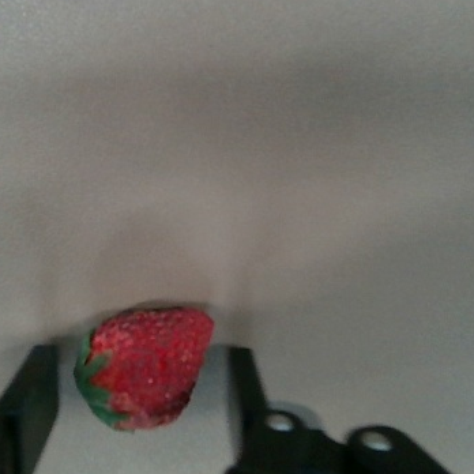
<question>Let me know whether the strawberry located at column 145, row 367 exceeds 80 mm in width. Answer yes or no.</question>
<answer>no</answer>
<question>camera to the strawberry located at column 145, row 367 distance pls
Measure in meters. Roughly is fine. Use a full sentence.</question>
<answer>Seen from the camera, the strawberry located at column 145, row 367 lies at a depth of 0.14 m.</answer>
